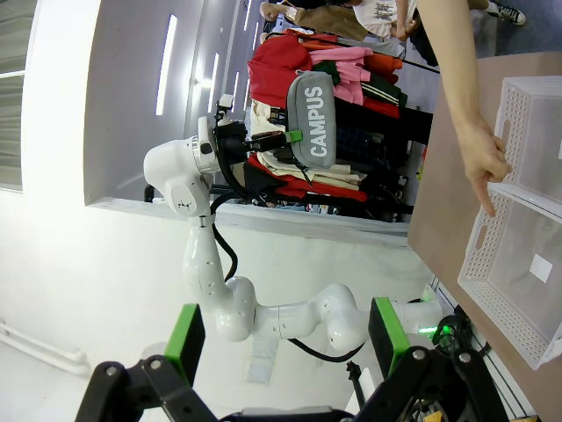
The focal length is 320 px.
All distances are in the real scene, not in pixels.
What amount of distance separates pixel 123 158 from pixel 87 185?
555 millimetres

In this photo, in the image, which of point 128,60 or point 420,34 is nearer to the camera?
point 420,34

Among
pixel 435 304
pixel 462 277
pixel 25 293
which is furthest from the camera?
pixel 25 293

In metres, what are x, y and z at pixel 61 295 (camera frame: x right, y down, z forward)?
(-1.684, 0.602, 1.962)

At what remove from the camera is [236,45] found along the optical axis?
5324 millimetres

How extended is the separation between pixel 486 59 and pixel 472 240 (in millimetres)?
453

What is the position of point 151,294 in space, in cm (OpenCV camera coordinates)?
(-87.8, 52.5, 197.5)

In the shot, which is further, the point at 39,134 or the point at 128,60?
the point at 128,60

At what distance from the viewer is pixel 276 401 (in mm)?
2389

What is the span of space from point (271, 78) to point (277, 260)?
43.56 inches

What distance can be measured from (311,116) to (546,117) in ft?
1.576

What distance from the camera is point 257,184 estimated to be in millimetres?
2064

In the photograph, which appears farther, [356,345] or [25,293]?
[25,293]

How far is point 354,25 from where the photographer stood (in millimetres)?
2554

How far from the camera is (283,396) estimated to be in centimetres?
237.5

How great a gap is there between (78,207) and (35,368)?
1620 millimetres

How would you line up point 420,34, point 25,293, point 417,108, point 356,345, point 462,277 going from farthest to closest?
point 417,108, point 25,293, point 420,34, point 356,345, point 462,277

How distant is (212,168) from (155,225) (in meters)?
1.373

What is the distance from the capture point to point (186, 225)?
1863 mm

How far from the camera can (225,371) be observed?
227.0 centimetres

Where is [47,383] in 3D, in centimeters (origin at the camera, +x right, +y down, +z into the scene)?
(-196.2, 139.7, 187.0)

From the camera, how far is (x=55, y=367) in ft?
6.741

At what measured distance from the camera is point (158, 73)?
269.8 cm
